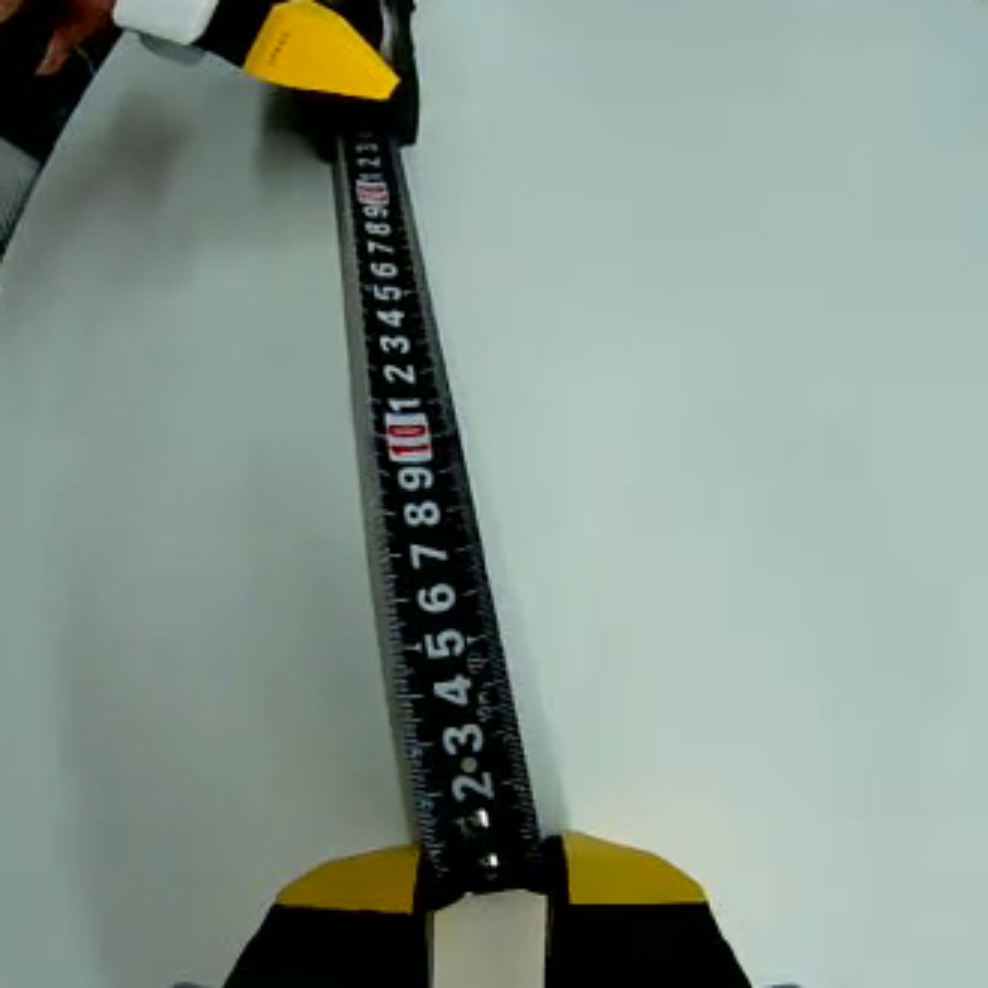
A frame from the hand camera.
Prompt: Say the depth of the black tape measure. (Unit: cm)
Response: 11.6

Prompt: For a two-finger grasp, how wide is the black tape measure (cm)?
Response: 2.2

